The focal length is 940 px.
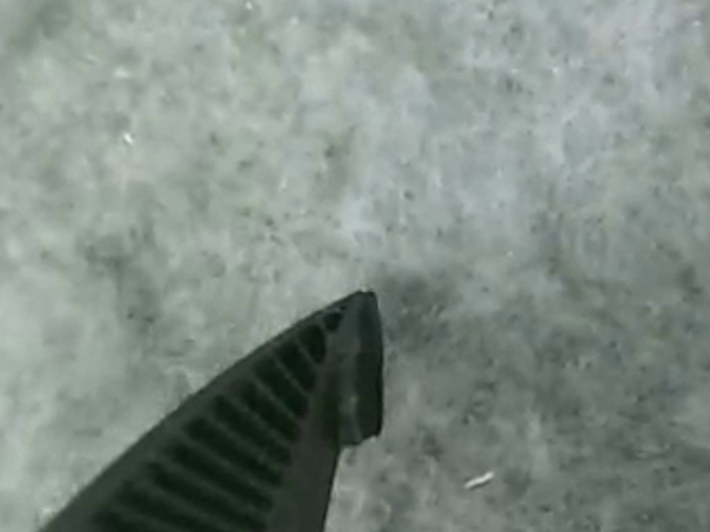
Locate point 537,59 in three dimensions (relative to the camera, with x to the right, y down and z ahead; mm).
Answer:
(24, -27, 121)

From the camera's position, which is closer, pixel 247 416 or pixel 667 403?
pixel 247 416

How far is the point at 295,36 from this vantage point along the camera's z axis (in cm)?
12.1

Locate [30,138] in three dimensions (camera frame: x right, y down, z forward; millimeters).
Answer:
(-40, -16, 123)

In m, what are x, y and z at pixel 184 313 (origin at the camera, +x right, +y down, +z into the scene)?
(-0.022, 0.006, 0.127)

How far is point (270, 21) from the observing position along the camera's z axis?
12.0cm

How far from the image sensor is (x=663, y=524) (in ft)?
0.436

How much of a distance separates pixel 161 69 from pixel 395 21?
0.030 m

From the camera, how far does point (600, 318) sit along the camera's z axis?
12.8cm

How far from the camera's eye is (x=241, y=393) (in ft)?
0.348

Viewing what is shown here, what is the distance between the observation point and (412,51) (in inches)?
4.76

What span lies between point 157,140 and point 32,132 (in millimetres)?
15

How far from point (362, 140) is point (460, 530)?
5.5cm

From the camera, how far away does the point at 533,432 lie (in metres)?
0.130

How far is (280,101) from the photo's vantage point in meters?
0.122

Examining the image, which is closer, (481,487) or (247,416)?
(247,416)

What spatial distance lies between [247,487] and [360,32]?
0.058m

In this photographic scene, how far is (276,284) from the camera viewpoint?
0.126 metres

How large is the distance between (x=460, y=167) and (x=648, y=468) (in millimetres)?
50

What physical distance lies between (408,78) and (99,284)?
4.8cm
